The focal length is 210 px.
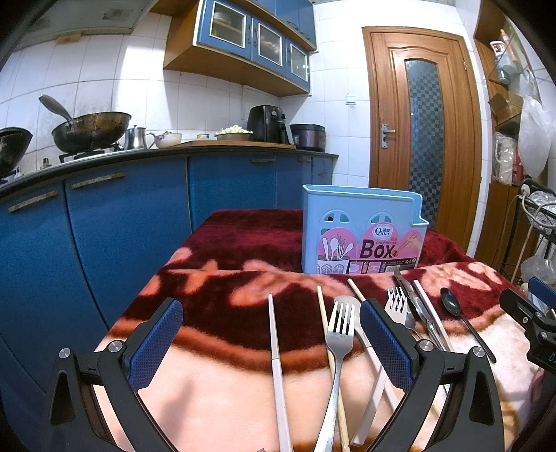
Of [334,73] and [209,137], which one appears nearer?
[209,137]

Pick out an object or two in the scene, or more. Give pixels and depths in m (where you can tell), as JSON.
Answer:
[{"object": "steel fork", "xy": [339, 342], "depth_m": 0.155}, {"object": "knife", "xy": [414, 303], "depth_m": 0.193}, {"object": "black spoon", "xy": [455, 309]}]

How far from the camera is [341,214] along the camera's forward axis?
0.249 meters

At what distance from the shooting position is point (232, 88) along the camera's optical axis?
1194 mm

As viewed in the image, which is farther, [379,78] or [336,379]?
[379,78]

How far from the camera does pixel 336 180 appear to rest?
157.9 centimetres

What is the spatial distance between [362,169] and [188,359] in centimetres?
160.2

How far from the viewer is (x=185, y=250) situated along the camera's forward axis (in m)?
0.335

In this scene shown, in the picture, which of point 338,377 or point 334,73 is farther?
point 334,73

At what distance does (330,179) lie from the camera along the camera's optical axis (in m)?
1.543

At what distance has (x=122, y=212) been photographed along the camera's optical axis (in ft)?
1.516

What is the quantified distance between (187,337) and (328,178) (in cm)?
152.5

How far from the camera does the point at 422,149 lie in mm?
1125

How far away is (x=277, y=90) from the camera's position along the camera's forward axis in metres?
1.407

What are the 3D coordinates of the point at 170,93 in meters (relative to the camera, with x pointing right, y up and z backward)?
(-0.561, 0.784, -0.873)

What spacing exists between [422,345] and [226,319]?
17.0cm

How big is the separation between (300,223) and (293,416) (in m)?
0.397

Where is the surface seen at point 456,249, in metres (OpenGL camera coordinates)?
(0.376, -0.023, -0.323)
